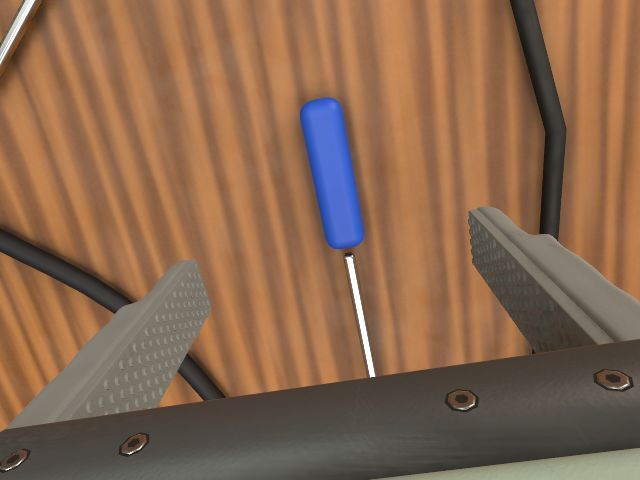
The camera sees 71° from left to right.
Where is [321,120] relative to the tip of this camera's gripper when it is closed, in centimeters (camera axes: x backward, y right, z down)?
(-11.6, -0.4, -8.9)

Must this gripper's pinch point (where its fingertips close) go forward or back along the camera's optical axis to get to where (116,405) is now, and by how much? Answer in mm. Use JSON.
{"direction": "back", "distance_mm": 68}

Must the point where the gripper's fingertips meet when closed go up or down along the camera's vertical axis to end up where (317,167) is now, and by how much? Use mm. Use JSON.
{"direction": "up", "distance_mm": 59}

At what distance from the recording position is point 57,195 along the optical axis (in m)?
0.348

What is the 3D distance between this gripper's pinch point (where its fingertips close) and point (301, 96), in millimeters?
171

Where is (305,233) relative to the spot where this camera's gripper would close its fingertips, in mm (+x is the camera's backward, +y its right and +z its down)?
(-165, -17, -14)

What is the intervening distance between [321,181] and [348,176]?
0.063 ft

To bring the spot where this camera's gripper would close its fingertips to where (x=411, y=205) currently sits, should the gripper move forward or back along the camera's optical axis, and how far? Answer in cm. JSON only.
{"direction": "forward", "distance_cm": 15.3}

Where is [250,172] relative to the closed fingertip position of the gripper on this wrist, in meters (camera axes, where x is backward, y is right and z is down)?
(-0.150, -0.057, -0.059)

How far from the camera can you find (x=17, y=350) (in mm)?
399

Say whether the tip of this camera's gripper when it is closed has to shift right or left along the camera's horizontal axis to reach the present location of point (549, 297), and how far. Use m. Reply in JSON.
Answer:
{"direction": "right", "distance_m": 0.049}

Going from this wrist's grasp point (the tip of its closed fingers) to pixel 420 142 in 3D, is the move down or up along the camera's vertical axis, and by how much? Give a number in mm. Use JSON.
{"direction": "up", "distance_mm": 79}

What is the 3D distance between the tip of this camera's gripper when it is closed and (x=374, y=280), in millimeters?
181

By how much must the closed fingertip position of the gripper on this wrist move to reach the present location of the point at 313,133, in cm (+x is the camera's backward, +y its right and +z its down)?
(-11.9, -1.0, -8.1)

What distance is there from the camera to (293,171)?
334 millimetres

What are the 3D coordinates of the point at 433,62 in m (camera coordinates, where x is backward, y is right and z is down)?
(-0.305, 0.077, -0.120)

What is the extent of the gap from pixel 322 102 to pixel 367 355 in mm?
202

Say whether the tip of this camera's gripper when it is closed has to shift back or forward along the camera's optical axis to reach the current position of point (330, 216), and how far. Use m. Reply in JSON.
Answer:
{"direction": "forward", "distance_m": 0.139}

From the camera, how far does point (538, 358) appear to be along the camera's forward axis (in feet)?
0.229
